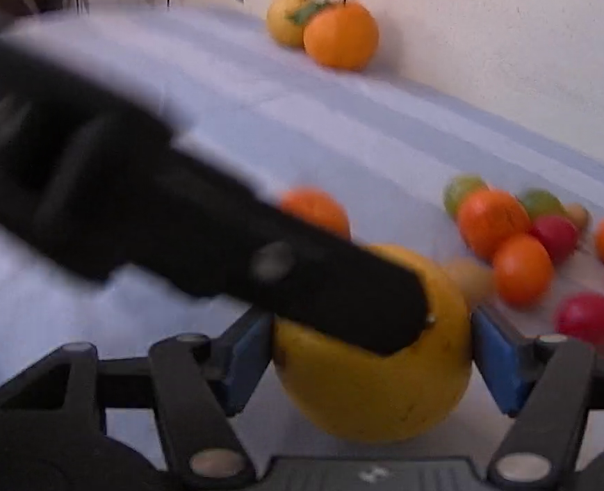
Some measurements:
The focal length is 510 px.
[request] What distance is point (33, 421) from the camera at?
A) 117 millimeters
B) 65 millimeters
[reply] B
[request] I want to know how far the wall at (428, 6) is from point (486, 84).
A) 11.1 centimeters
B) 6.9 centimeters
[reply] A
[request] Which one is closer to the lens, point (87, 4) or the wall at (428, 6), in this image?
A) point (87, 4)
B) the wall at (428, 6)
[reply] B
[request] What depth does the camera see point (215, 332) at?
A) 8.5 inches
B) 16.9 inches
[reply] A
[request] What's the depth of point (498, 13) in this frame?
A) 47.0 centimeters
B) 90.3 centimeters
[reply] A
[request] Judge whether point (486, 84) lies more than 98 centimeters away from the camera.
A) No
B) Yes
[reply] A
